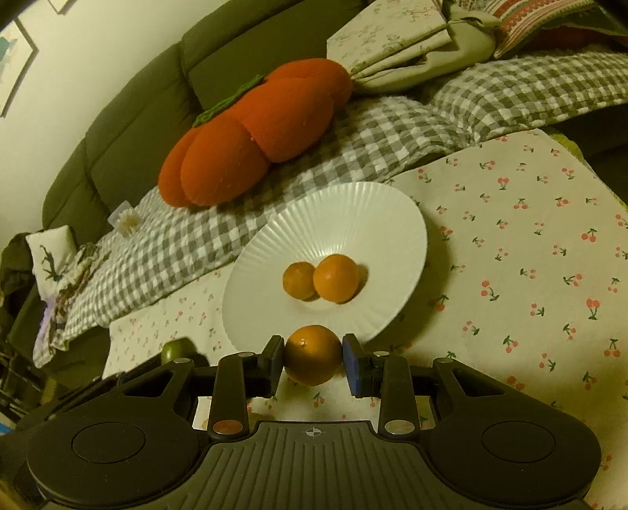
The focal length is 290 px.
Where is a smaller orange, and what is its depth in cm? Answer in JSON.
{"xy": [297, 278], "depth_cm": 27.4}
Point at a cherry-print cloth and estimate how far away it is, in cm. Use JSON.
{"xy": [520, 294], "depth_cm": 18.3}
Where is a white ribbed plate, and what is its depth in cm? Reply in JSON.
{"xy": [367, 222], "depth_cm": 28.8}
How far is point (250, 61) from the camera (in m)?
0.66
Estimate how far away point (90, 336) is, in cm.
58.5
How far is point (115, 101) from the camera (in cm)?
77.6
